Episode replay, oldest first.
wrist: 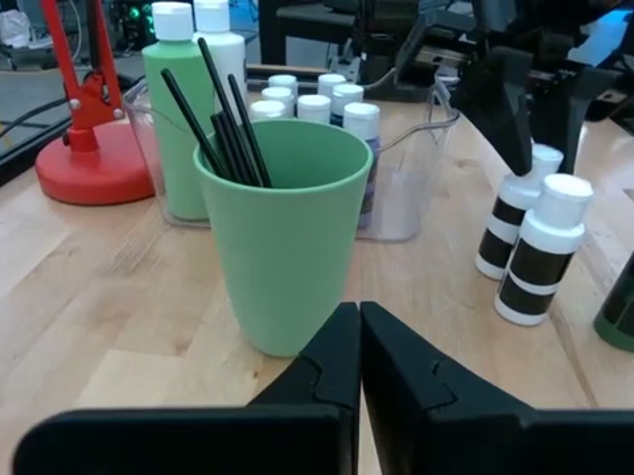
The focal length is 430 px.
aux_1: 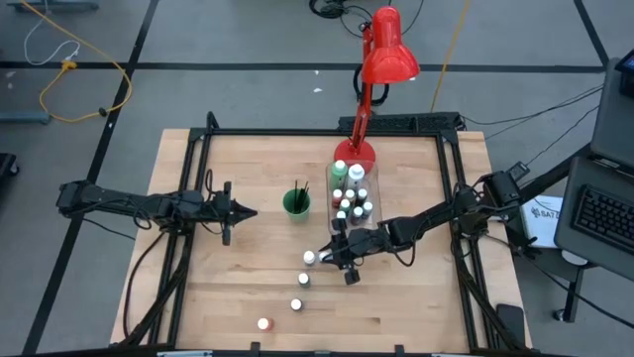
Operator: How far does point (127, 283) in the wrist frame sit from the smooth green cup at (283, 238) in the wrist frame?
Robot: As the crow flies, the smooth green cup at (283, 238) in the wrist frame to point (127, 283) in the wrist frame is 170 millimetres.
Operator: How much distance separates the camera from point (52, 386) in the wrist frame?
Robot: The picture puts point (52, 386) in the wrist frame at a depth of 238 millimetres.
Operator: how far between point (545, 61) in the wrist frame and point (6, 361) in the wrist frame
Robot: Point (545, 61) in the wrist frame and point (6, 361) in the wrist frame are 395 millimetres apart.
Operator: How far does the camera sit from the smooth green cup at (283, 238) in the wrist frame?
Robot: The camera's distance to the smooth green cup at (283, 238) in the wrist frame comes out to 197 millimetres.
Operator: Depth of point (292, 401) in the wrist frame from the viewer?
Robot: Relative to the camera, point (292, 401) in the wrist frame sits at a depth of 59 millimetres.
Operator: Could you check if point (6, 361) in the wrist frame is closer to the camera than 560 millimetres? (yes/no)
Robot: yes
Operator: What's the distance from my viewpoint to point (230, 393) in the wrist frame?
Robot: The camera depth at point (230, 393) in the wrist frame is 238 millimetres.
